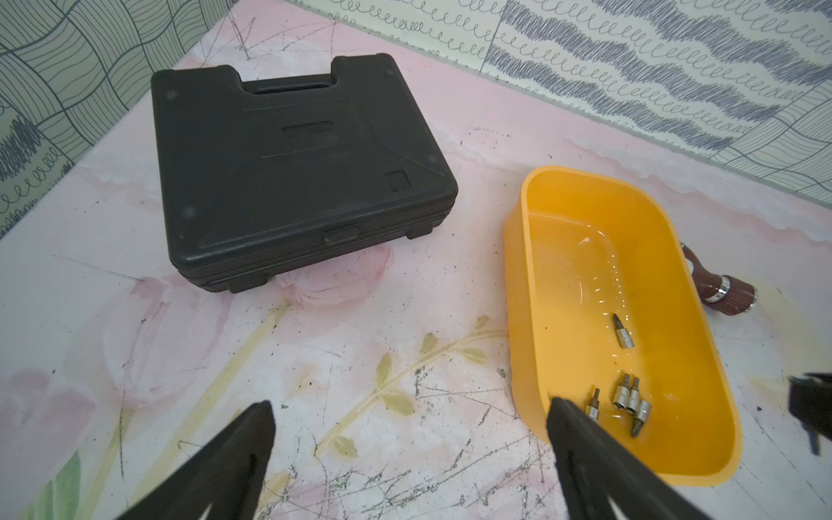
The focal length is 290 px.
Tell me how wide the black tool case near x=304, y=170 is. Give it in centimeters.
22

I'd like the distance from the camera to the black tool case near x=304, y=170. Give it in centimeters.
24

